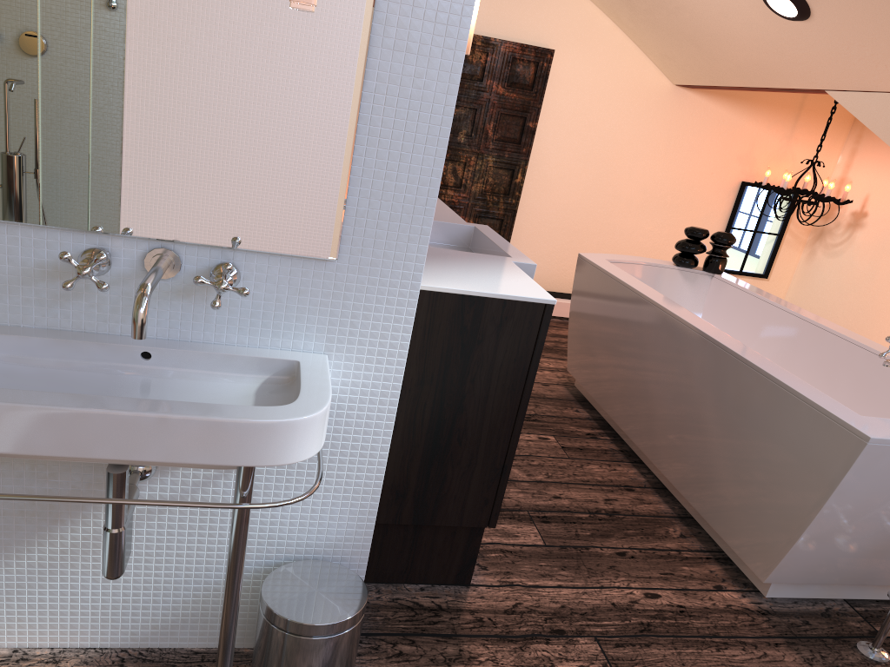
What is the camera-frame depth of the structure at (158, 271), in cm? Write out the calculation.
Edges: (63, 288), (248, 289)
Physical span parallel to the image plane ≈ 30.5 cm
Span in pixels = √((248 - 63)² + (289 - 288)²) = 185 px
Focal length ≈ 770 px
Distance = focal length · physical span / span in pixels = 770 · 30.5 / 185 = 126.9 cm
